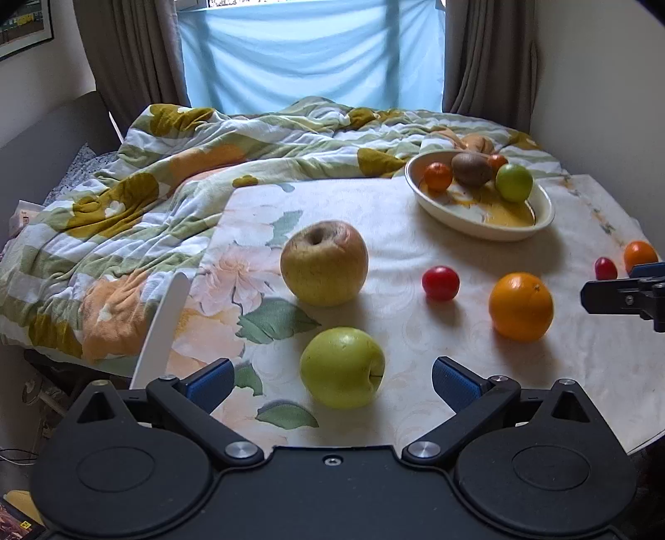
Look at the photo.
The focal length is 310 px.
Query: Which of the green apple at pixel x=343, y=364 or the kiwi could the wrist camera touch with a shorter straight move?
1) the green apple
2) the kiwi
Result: 1
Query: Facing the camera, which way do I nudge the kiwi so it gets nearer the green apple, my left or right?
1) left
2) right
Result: 2
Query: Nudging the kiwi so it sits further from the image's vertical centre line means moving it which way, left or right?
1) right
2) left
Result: 1
